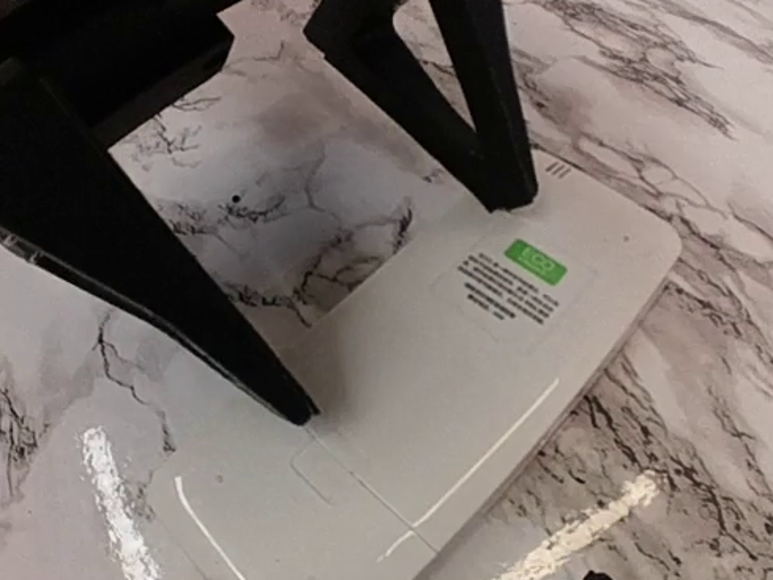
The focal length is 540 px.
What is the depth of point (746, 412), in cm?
11.7
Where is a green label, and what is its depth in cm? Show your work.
Pixel: (522, 254)
Endpoints: (511, 245), (560, 278)
Size in the image = √((560 − 511)² + (278 − 245)²) = 59 px
Physical size ≈ 1.4 cm
Depth = focal length × physical size ÷ size in the image = 540 × 1.4 ÷ 59 = 12.8 cm
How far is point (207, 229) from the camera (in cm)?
16.4
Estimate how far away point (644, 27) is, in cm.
21.5
